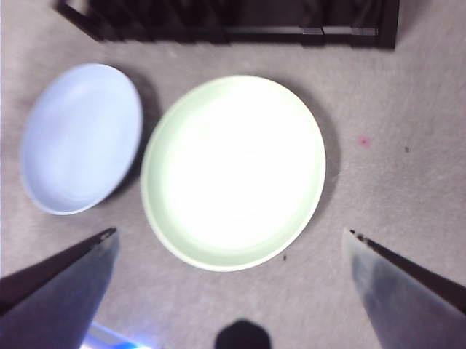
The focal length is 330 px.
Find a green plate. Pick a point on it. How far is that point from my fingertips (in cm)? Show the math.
Where the fingertips would meet: at (238, 236), depth ~ 13.4 cm
Green plate: at (234, 174), depth ~ 35.2 cm
Forward = object depth - fingertip depth = 35.2 - 13.4 = 21.8 cm
Right of the fingertips ~ -0.5 cm
Down from the fingertips ~ -2.4 cm
Total distance = sqrt(forward**2 + right**2 + down**2) = sqrt(21.8**2 + (-0.5)**2 + (-2.4)**2) = 21.9 cm
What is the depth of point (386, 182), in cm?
29.4
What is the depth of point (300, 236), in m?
0.313
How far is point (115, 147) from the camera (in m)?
0.422
